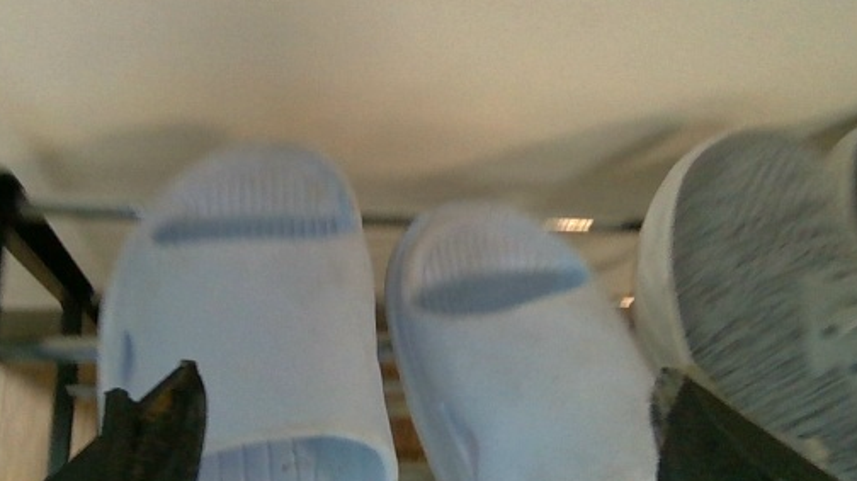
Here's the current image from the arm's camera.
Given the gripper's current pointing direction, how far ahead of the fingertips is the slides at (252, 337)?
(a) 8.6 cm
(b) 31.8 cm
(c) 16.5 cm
a

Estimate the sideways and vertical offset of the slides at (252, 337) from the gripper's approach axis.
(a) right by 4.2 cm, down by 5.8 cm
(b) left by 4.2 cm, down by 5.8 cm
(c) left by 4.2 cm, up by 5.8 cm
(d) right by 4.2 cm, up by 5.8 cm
b

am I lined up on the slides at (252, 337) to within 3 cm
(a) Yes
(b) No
b

